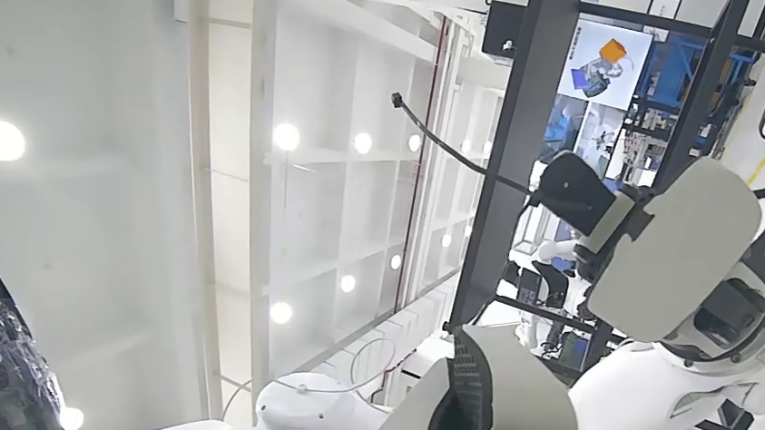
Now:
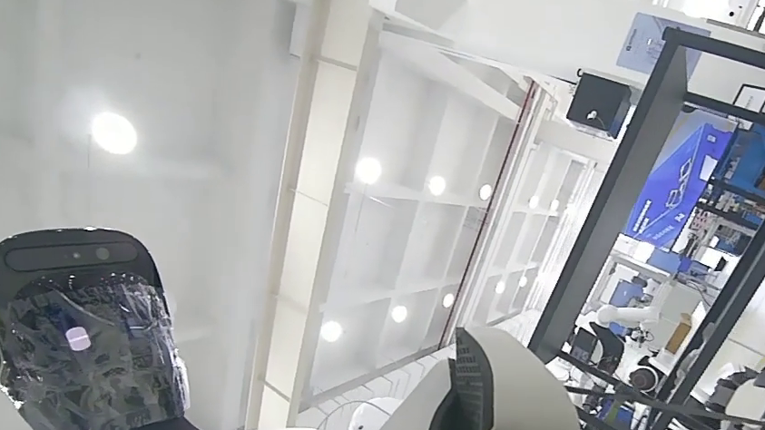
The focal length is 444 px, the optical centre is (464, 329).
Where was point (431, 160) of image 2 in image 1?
[352, 116]
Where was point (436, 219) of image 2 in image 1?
[368, 178]
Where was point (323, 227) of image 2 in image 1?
[248, 205]
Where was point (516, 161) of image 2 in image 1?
[441, 106]
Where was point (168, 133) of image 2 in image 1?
[53, 130]
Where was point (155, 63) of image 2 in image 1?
[23, 54]
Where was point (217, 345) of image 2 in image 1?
[161, 347]
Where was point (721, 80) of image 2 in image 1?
out of view
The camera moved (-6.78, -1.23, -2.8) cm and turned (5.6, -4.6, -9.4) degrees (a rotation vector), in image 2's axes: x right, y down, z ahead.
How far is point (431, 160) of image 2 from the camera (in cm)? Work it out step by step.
In image 1: (352, 116)
Lens distortion: small
With the camera's turn undone = (352, 116) rotated by (-5.6, 4.6, 9.4) degrees = (424, 158)
Shift in x = 424 − 431 = -7 px, too small to triangulate
Depth by eye ≈ 404.7 cm
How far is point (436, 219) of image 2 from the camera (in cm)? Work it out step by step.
In image 1: (368, 178)
Lens distortion: small
With the camera's turn undone = (368, 178) rotated by (-5.6, 4.6, 9.4) degrees = (428, 216)
Shift in x = 428 − 436 = -8 px, too small to triangulate
Depth by eye ≈ 449.8 cm
